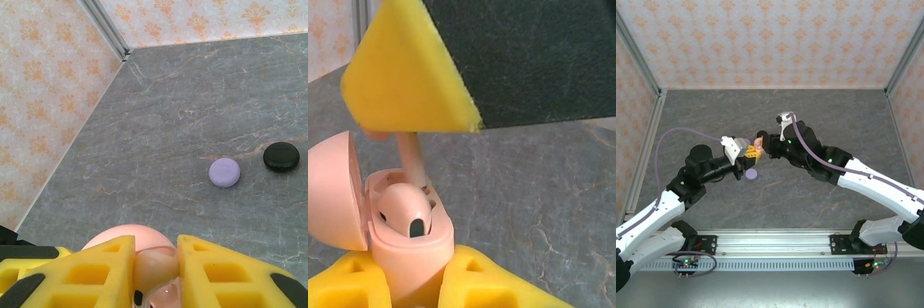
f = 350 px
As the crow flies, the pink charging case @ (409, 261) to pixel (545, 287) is 35.8 centimetres.
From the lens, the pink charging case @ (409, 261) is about 7.5 centimetres away.
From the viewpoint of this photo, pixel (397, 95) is 7.8 centimetres away.
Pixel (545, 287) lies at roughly 39.7 centimetres from the camera.
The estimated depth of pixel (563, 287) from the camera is 40.1 centimetres.
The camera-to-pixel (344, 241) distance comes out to 7.3 centimetres.
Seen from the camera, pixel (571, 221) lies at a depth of 48.2 centimetres.
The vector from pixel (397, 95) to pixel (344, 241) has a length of 3.4 centimetres.
